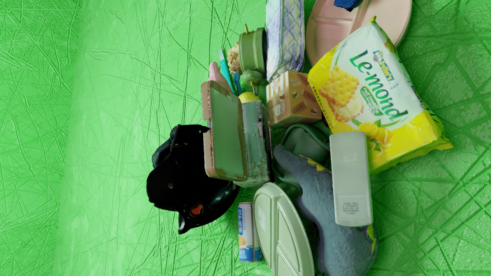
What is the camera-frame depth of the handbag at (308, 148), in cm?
71.6
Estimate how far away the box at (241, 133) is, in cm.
71.8
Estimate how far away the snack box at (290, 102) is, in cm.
73.3
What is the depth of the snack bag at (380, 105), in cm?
59.6
